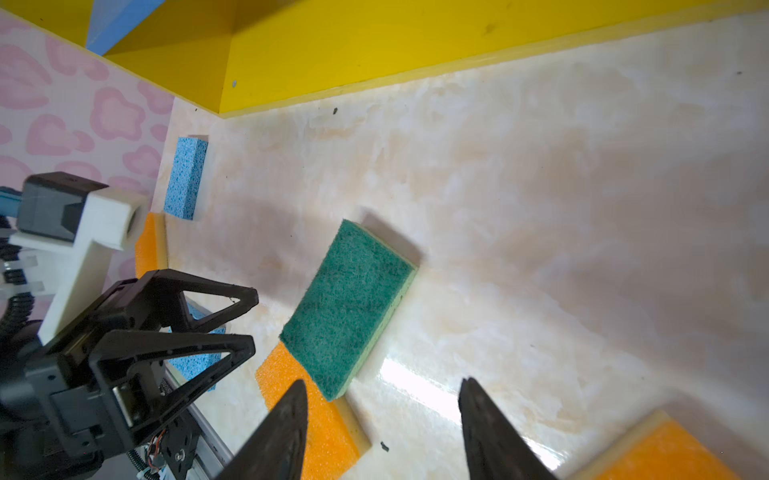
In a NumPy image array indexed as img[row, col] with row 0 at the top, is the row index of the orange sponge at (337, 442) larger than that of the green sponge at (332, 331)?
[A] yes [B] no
A
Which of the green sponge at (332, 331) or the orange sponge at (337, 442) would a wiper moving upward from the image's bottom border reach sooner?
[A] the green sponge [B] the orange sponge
B
